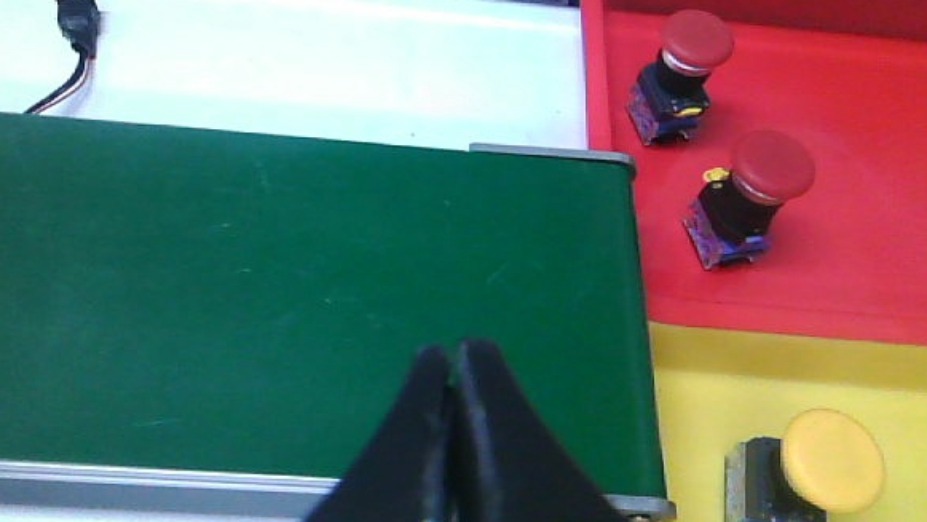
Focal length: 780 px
To be level with the yellow button seen at (833, 465), the gripper must still advance 5 inches.
Laterally, the small black plug lies away from the gripper tips by 9 inches left.
With the gripper as reference, the yellow button seen at (833, 465) sits to the right.
The distance from the camera to the small black plug is 18 inches.
